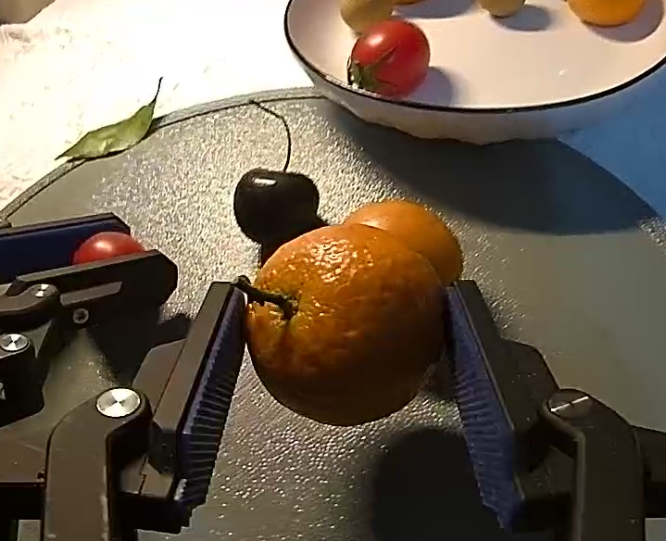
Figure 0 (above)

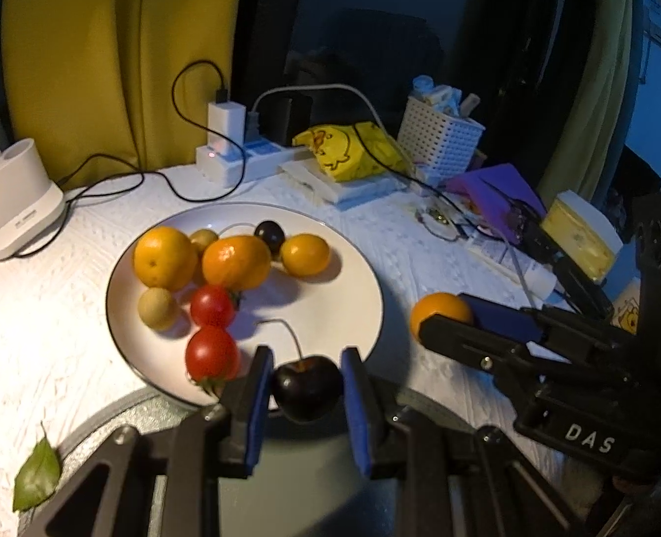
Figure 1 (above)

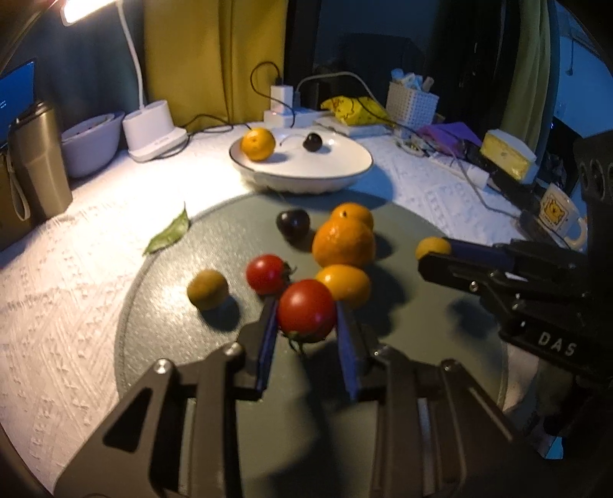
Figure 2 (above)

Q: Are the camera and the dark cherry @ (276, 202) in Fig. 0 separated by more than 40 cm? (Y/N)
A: N.
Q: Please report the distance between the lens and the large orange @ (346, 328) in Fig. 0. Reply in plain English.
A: Along the camera's viewing axis, the large orange @ (346, 328) in Fig. 0 is 10.9 cm out.
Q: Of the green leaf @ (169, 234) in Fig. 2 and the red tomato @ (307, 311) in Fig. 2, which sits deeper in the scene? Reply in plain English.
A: Given the green leaf @ (169, 234) in Fig. 2 and the red tomato @ (307, 311) in Fig. 2, the farther one from the lens is the green leaf.
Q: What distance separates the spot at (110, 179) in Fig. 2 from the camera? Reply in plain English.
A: The spot at (110, 179) in Fig. 2 lies at roughly 25.3 cm from the camera.
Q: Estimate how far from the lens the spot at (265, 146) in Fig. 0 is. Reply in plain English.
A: Seen from the camera, the spot at (265, 146) in Fig. 0 lies at a depth of 22.8 cm.
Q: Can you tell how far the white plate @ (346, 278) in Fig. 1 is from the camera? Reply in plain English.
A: From where the picture was taken, the white plate @ (346, 278) in Fig. 1 is about 22.4 cm away.
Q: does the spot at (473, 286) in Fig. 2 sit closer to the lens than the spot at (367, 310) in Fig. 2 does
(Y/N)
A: Y.
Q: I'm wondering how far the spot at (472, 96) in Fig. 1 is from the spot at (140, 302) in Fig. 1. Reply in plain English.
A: Going straight from the spot at (140, 302) in Fig. 1 to the spot at (472, 96) in Fig. 1 covers 48.6 cm.
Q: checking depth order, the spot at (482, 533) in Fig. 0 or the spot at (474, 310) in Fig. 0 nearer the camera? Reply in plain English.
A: Depth-wise, of the spot at (482, 533) in Fig. 0 and the spot at (474, 310) in Fig. 0, the nearer is the spot at (474, 310) in Fig. 0.
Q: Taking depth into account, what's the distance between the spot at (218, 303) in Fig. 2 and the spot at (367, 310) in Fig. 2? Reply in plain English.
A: In the real scene, the spot at (218, 303) in Fig. 2 and the spot at (367, 310) in Fig. 2 are separated by 10.0 cm, point to point.
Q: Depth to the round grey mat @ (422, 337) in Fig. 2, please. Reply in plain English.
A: The z-distance from the camera to the round grey mat @ (422, 337) in Fig. 2 is 14.4 cm.
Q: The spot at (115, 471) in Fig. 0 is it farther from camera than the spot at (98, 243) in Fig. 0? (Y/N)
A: N.
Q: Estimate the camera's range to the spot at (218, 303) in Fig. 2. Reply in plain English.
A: The distance from the camera to the spot at (218, 303) in Fig. 2 comes out to 13.8 cm.
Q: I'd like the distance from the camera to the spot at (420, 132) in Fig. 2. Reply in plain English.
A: In camera coordinates, the spot at (420, 132) in Fig. 2 has a depth of 42.3 cm.
